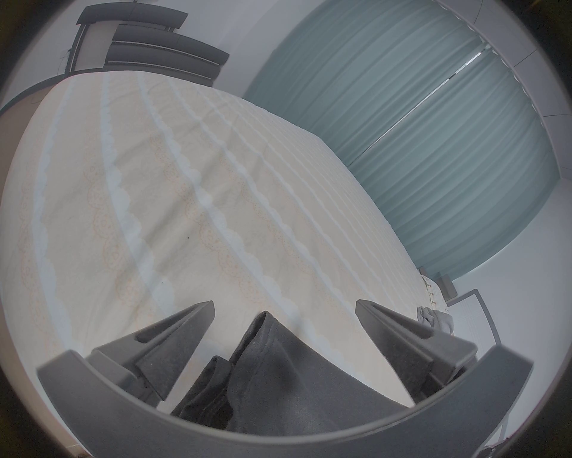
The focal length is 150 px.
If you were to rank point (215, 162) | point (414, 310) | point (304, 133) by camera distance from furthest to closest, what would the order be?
point (304, 133) > point (414, 310) > point (215, 162)

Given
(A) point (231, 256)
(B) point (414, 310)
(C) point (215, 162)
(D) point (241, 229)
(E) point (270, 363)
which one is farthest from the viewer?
(B) point (414, 310)

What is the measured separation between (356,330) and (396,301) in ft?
0.836

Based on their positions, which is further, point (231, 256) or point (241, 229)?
point (241, 229)

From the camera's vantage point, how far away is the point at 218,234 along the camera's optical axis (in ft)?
0.449

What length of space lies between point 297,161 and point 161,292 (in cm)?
39.4

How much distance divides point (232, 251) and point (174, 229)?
0.054 m

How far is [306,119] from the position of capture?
138.5 cm

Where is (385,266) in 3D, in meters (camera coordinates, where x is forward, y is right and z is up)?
(0.416, 0.305, -0.113)

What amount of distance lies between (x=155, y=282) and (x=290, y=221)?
0.173 meters

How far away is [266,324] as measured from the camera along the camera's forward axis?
0.108 metres

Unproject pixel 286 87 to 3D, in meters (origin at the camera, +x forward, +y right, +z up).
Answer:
(1.316, 0.012, 1.540)

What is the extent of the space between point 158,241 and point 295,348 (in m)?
0.138

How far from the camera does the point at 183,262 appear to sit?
0.104 m

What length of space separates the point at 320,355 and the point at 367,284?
0.664ft

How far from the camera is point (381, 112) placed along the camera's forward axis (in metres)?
1.033

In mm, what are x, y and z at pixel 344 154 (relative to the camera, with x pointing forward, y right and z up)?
(1344, 566, 722)

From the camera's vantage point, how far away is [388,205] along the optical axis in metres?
1.303

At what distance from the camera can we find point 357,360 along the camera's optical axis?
15.1 cm

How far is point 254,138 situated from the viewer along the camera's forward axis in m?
0.302

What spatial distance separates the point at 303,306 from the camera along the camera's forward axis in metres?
0.153

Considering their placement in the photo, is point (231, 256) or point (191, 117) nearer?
point (231, 256)

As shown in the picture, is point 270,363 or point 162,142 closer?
point 270,363
